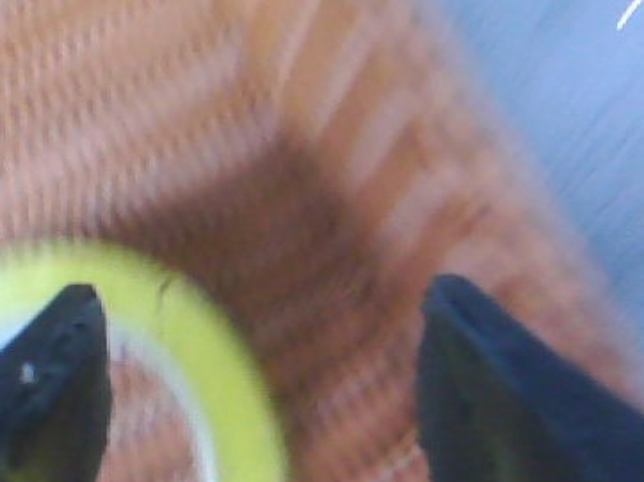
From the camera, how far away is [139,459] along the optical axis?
0.257m

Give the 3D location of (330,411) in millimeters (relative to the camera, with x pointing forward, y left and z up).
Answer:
(259, -2, -48)

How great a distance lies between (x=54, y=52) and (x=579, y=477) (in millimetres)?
244

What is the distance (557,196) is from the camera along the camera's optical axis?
286 millimetres

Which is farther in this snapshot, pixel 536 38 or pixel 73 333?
pixel 536 38

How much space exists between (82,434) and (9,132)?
0.184 meters

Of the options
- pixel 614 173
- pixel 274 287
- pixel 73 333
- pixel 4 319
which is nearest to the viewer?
pixel 73 333

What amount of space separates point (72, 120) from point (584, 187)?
0.165 m

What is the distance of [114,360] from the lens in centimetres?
26.3

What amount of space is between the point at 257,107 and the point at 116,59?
0.164 feet

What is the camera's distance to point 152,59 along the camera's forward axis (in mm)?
280

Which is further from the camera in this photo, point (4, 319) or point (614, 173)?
point (614, 173)

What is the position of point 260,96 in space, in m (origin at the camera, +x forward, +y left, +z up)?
(0.272, 0.019, 0.045)

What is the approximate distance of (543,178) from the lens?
0.287 m

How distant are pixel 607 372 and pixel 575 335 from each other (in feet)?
0.034

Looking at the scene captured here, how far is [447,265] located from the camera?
0.736 feet

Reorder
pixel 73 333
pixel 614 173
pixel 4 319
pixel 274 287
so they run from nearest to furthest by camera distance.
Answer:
pixel 73 333 → pixel 4 319 → pixel 274 287 → pixel 614 173

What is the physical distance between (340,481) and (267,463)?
0.049 meters

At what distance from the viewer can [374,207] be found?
0.796 ft

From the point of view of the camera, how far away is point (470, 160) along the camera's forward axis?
0.722 ft

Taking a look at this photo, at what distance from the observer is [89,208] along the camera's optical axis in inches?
10.65

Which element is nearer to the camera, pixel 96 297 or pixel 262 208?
pixel 96 297

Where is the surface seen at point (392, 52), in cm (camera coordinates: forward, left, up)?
(22.5, -1.8, 4.9)
